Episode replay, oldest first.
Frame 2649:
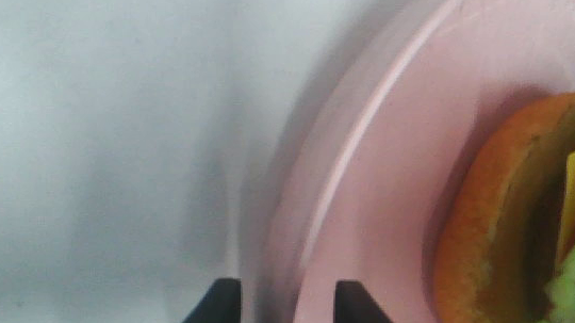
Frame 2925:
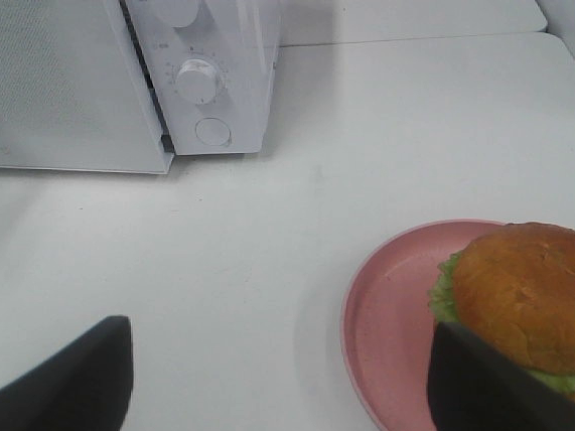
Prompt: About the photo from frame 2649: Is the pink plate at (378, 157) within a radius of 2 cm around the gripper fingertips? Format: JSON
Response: {"answer": false}

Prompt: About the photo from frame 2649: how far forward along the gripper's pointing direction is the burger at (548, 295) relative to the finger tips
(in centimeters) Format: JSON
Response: {"answer_cm": 1.4}

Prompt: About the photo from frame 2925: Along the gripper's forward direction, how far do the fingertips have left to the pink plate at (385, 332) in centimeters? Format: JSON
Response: {"answer_cm": 22.5}

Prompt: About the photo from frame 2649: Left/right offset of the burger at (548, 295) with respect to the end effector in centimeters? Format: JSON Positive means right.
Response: {"right_cm": 6.5}

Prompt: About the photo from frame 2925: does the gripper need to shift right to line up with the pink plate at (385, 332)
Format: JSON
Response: {"answer": true}

